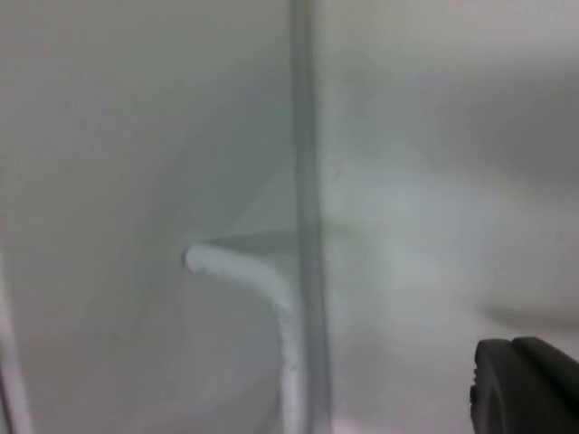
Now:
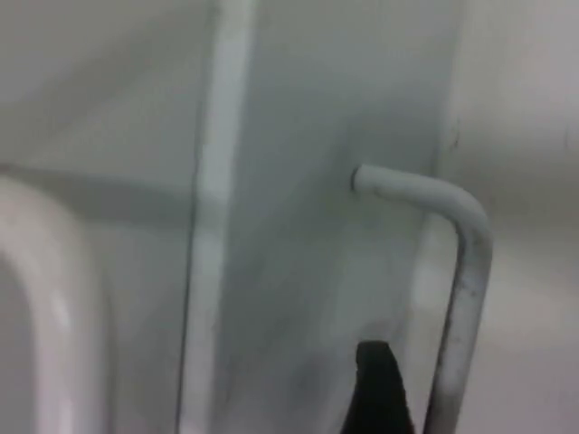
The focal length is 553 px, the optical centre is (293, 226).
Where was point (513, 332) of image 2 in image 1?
[412, 346]
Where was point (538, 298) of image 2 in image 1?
[428, 312]
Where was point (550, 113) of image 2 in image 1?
[406, 129]
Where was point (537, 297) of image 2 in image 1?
[427, 311]
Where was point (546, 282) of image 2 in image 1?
[432, 296]
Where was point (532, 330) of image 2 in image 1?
[428, 343]
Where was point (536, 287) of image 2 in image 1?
[424, 301]
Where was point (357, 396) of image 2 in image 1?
on the gripper
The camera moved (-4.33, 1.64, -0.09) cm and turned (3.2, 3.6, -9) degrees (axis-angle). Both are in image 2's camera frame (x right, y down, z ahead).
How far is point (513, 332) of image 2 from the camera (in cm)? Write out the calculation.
Same point in image 1: (412, 346)
Lens distortion: small
Corrected for the turn = (412, 346) rotated by (-3.2, -3.6, 9) degrees = (355, 392)
Parallax in x = 355 - 513 = -158 px
Pixels from centre = 355 - 293 = 62 px
Depth = (focal length * move right - pixels from centre * move ahead) / parallax = (553 * (-4.33) - 62 * (-0.09)) / (-158) = (-2394.49 - (-5.58)) / (-158) = -2388.91 / (-158) = 15.1 cm
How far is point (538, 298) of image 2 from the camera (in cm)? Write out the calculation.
Same point in image 1: (428, 312)
Lens distortion: small
Corrected for the turn = (428, 312) rotated by (-3.2, -3.6, 9) degrees = (376, 360)
Parallax in x = 376 - 538 = -162 px
Pixels from centre = 376 - 293 = 83 px
Depth = (focal length * move right - pixels from centre * move ahead) / parallax = (553 * (-4.33) - 83 * (-0.09)) / (-162) = (-2394.49 - (-7.47)) / (-162) = -2387.02 / (-162) = 14.7 cm
